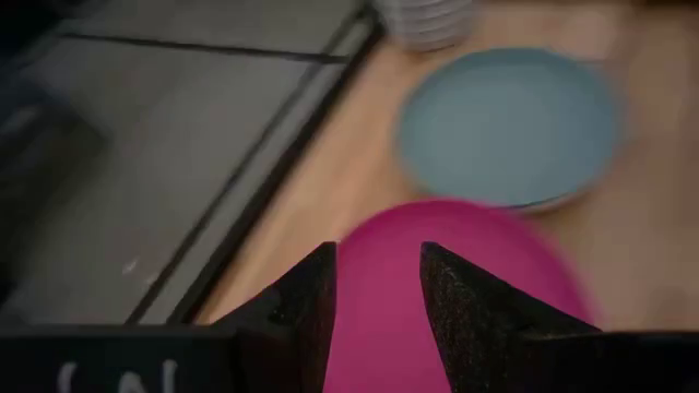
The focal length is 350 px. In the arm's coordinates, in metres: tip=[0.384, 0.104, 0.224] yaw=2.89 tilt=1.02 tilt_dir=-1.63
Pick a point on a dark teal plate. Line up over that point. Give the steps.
Dark teal plate: at (508, 132)
Where the gripper would land: (449, 386)
Gap right in the image ~ 0.097 m
Gap up in the image ~ 0.220 m
Image right, in the arm's axes = (cos(yaw), sin(yaw)) = (cos(2.89), sin(2.89)) = (-0.969, 0.249)
Image up, in the arm's axes = (-sin(yaw), cos(yaw)) = (-0.249, -0.969)
Move = gap right * image right + gap up * image up = 0.097 * (-0.969, 0.249) + 0.220 * (-0.249, -0.969) = (-0.149, -0.189) m
Goal = tip + move = (0.384, 0.104) + (-0.149, -0.189) = (0.235, -0.085) m
Length of the move = sqrt((-0.149)**2 + (-0.189)**2) = 0.241 m
Lined up to begin with (within 0.02 m)? 0.241 >= 0.02, so no
